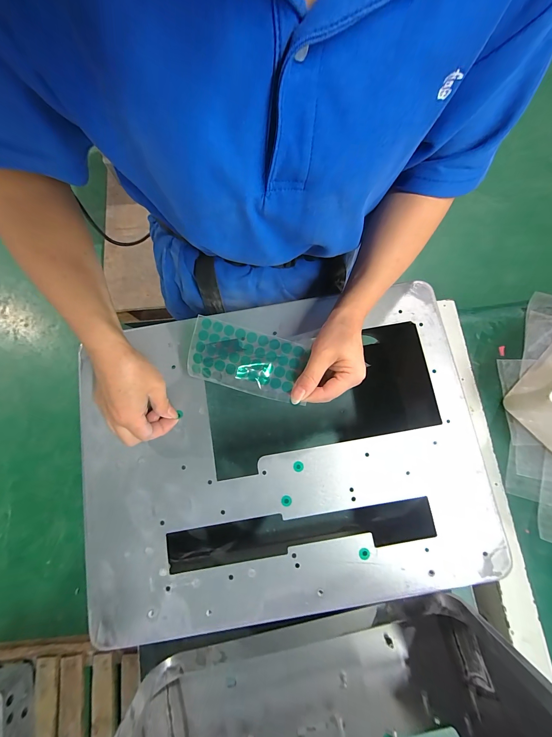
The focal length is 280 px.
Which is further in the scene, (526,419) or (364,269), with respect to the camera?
(526,419)

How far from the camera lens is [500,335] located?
48.3 centimetres

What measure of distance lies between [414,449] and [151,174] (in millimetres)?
366

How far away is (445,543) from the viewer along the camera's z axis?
0.988 ft

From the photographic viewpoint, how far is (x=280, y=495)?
315 mm

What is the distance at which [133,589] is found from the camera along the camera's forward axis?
30.1 cm

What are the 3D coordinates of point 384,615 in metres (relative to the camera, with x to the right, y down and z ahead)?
(0.148, 0.336, 0.380)

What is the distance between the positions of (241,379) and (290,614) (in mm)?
252

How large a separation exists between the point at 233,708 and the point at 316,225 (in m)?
0.621

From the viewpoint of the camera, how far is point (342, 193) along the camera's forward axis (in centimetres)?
21.2

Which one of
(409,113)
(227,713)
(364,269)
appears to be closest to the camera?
(409,113)

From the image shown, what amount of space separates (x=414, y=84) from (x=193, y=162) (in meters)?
0.148

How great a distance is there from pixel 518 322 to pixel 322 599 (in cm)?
52.9

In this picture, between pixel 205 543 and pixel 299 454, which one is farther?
pixel 205 543

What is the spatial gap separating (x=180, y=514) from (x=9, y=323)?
1511mm

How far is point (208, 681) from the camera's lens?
39.7cm

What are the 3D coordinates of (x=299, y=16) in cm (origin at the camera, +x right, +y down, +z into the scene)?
(1.2, -17.5, 13.9)

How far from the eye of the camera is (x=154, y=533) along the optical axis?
1.024 feet

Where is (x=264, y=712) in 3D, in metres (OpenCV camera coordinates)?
(-0.016, 0.476, 0.386)

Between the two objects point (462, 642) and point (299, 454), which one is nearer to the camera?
point (299, 454)

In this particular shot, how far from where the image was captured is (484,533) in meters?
0.300

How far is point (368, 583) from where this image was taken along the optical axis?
0.977ft

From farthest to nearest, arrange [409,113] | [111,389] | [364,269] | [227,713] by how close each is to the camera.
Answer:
[227,713], [364,269], [111,389], [409,113]
